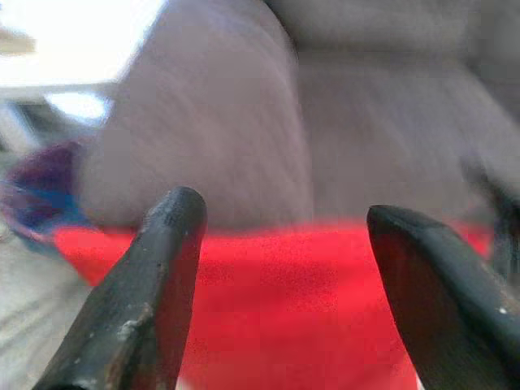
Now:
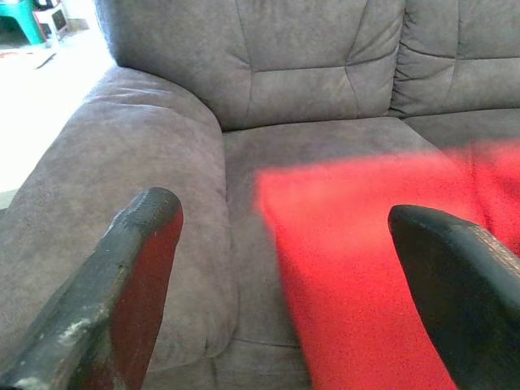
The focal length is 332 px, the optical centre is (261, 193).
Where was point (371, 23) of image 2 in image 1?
out of view
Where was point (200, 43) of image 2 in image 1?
out of view
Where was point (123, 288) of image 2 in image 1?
on the gripper
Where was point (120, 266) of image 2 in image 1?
on the gripper
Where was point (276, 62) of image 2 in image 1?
out of view
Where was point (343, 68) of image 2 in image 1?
out of view
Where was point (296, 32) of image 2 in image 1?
out of view
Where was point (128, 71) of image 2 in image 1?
out of view
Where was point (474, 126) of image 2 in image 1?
out of view
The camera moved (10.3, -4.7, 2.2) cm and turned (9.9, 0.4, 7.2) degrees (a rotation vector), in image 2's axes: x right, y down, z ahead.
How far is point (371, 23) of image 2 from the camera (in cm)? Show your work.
Same point in image 1: out of view, so can't triangulate
Depth by eye ≈ 75.1 cm
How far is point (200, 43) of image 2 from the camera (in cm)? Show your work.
Same point in image 1: out of view, so can't triangulate
Depth by eye ≈ 67.9 cm
